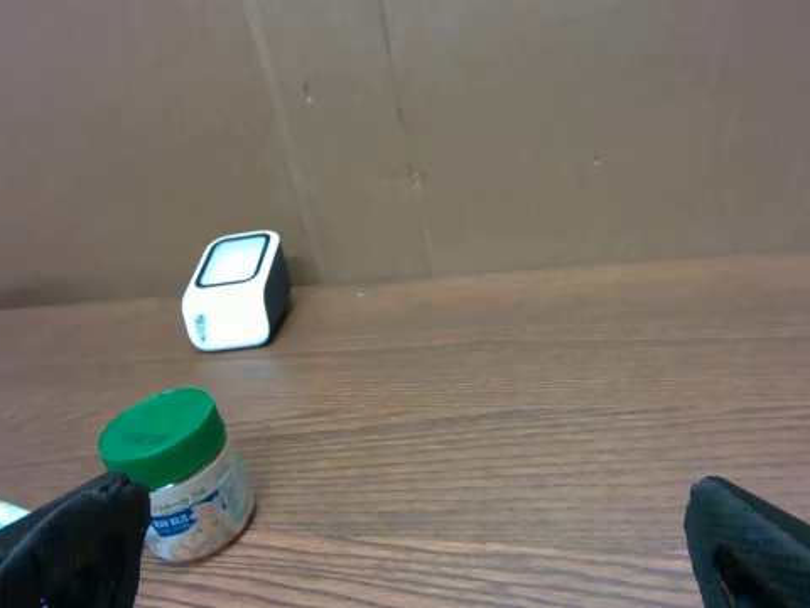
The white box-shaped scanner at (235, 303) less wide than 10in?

Yes.

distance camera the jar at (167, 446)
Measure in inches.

12in.

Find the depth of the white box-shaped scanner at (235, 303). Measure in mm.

549mm.

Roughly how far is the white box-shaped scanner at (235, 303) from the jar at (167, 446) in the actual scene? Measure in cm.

27cm.

